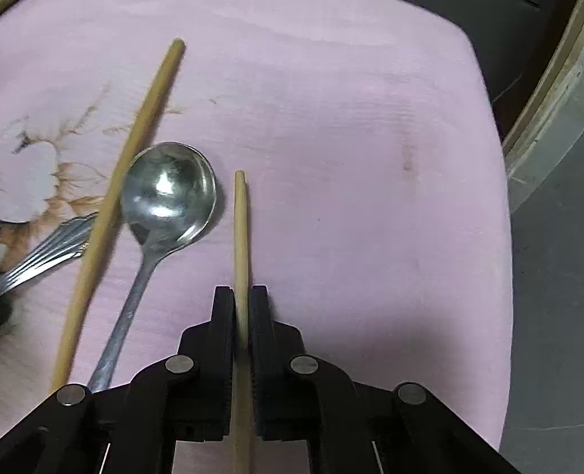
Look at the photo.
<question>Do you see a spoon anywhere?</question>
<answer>yes</answer>
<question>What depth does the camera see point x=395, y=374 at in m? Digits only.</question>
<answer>0.117</answer>
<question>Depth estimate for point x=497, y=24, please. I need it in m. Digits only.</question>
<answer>0.755</answer>
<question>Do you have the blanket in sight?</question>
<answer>no</answer>
